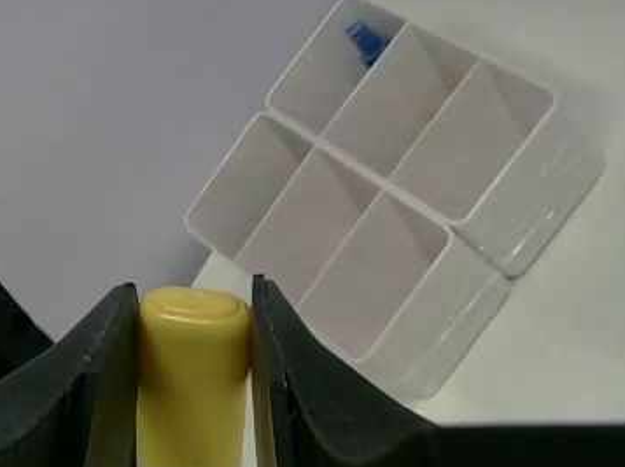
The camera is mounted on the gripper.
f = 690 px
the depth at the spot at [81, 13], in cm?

~55.9 cm

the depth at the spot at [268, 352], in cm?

~10.5 cm

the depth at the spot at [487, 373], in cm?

~42.2 cm

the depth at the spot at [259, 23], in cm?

~65.3 cm

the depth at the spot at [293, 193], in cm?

~44.4 cm

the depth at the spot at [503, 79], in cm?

~41.5 cm

